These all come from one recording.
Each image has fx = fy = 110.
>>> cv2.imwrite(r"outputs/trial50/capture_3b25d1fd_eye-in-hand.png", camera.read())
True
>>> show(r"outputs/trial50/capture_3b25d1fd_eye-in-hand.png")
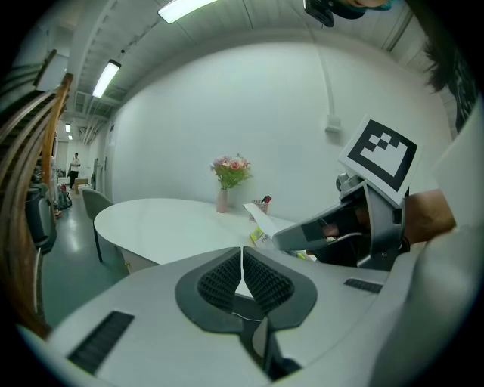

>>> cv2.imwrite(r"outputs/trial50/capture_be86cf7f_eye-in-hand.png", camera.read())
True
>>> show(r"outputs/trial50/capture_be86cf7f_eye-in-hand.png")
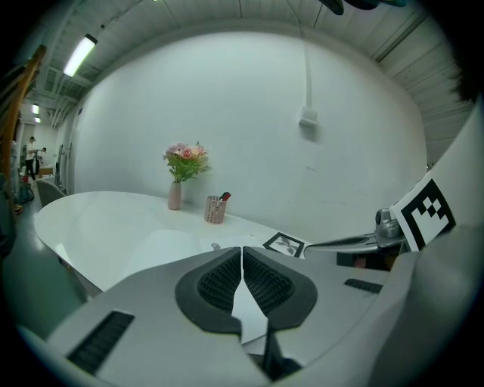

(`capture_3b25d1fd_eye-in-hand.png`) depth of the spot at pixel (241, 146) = 0.686 m.
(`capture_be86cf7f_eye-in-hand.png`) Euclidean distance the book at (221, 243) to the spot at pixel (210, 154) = 0.448 m.
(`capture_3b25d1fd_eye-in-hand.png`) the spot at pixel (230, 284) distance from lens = 0.080 m.
